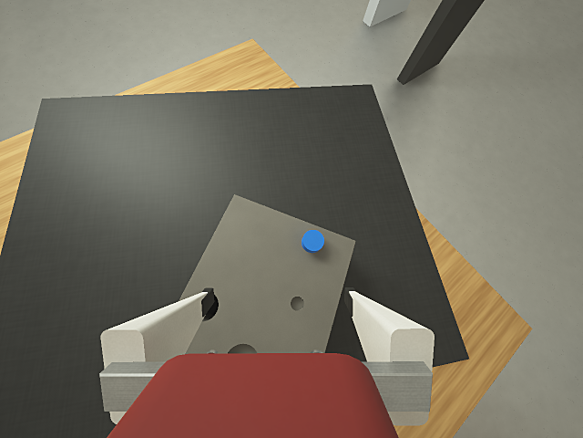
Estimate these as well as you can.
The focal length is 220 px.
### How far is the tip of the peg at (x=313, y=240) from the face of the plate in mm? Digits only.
11

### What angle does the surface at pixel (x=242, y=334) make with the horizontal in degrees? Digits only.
0

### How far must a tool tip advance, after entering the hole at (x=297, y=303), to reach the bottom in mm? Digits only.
4

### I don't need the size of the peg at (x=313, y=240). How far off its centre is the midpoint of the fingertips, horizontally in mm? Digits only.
62

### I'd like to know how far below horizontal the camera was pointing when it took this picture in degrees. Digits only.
70

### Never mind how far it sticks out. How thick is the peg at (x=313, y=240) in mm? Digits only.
22

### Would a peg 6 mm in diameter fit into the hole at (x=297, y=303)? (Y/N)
Y.

